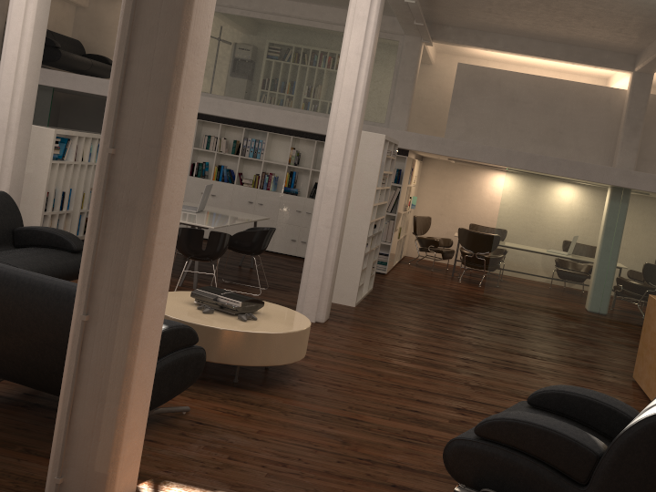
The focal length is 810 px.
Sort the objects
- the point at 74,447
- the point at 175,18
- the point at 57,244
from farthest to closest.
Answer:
the point at 57,244
the point at 74,447
the point at 175,18

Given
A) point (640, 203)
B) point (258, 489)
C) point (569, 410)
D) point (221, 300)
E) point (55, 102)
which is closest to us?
point (258, 489)

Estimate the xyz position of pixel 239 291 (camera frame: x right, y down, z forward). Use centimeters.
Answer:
(-133, 67, 1229)

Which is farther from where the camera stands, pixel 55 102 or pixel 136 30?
pixel 55 102

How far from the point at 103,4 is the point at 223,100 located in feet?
24.9

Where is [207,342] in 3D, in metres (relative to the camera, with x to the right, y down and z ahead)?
(-1.07, 0.85, 7.32)

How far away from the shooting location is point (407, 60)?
1674cm

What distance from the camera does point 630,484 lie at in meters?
4.74

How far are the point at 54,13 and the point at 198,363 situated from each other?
17397 mm

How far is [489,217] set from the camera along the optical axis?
2055 centimetres

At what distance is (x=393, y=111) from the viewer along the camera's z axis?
55.4 ft

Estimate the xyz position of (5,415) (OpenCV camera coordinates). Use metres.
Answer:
(-2.31, 1.22, 6.04)

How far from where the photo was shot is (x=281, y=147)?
17.3 metres

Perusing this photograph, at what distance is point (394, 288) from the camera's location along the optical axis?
15177mm

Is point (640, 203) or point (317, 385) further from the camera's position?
point (640, 203)

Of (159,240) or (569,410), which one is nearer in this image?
(159,240)

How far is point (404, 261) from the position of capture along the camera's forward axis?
65.1 feet

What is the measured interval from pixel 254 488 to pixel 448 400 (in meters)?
3.30

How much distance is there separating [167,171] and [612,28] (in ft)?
37.9

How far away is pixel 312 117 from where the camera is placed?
16.3m

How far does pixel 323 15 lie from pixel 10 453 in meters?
13.3

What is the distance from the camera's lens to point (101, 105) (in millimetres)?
22275

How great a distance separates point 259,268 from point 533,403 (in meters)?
9.07
